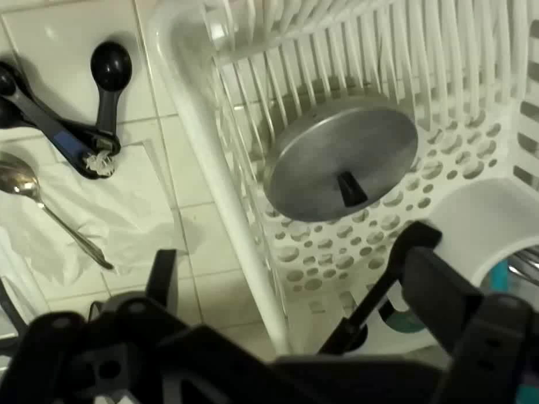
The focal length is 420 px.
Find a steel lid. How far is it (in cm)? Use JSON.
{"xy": [350, 156], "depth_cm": 40.4}
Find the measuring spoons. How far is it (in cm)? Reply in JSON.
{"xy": [69, 145], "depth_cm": 41.1}
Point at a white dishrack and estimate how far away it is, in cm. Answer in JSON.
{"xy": [211, 168], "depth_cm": 33.1}
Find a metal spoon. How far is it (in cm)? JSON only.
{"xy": [66, 228], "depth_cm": 48.0}
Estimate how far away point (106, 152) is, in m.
0.42
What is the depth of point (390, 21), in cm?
38.4
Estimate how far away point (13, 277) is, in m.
0.54
